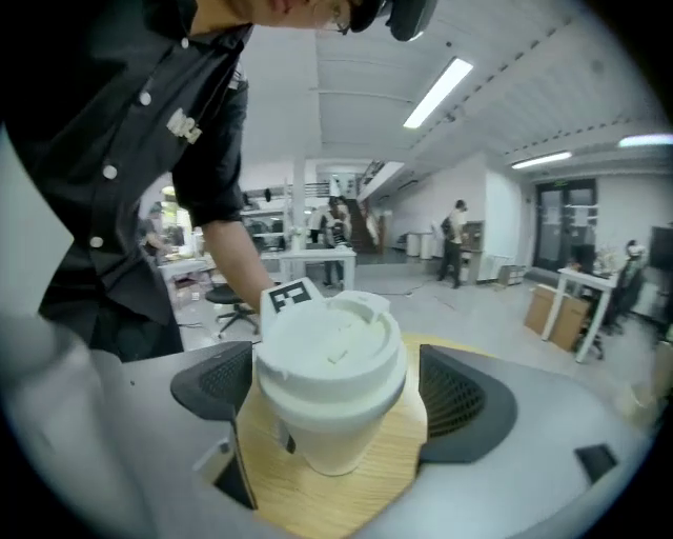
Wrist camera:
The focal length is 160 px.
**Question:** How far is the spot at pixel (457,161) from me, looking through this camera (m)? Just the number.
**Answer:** 2.82

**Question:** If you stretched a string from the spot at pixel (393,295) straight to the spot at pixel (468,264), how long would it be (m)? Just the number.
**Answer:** 1.81

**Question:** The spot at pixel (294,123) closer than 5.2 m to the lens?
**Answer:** yes

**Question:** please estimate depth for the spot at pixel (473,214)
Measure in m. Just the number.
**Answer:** 2.74

